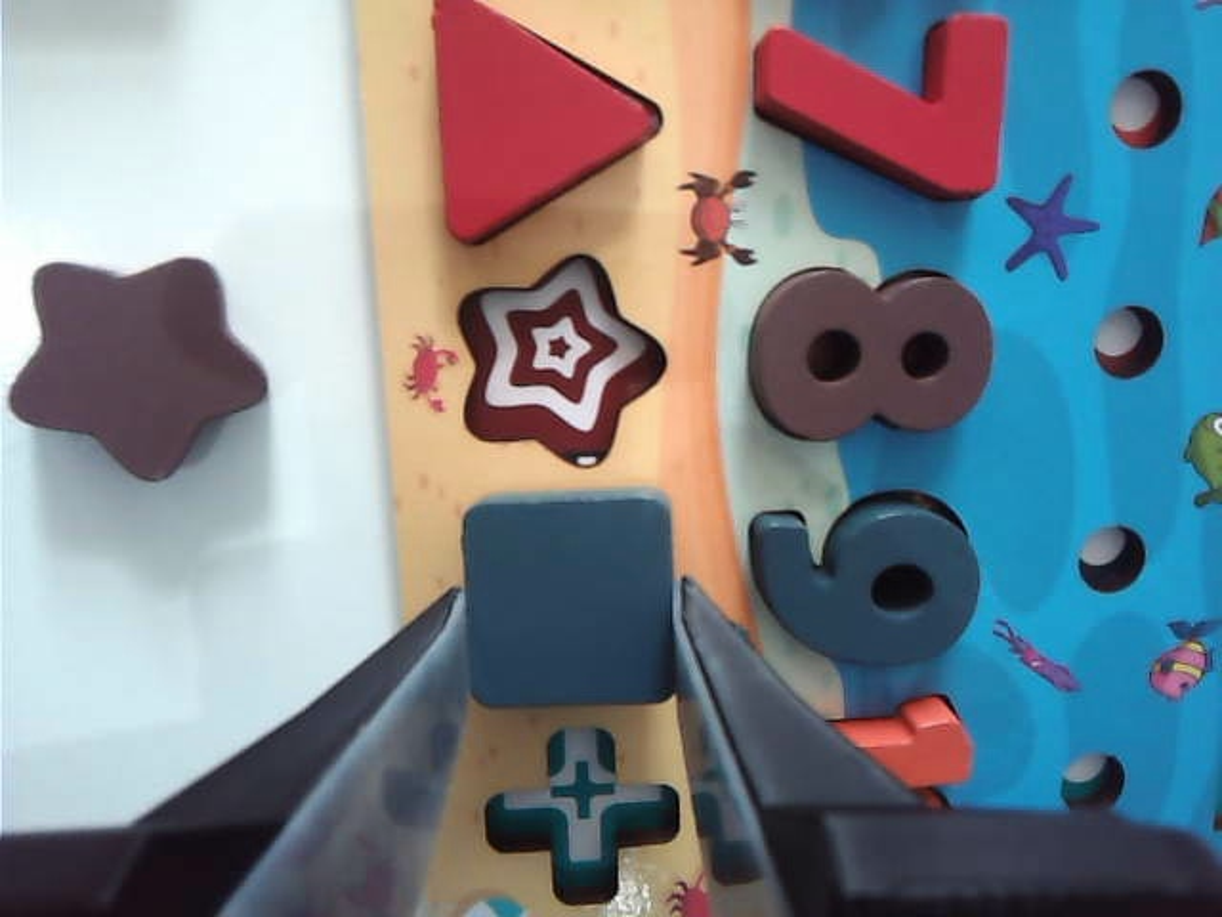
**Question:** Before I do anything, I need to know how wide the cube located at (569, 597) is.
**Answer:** 0.03 m

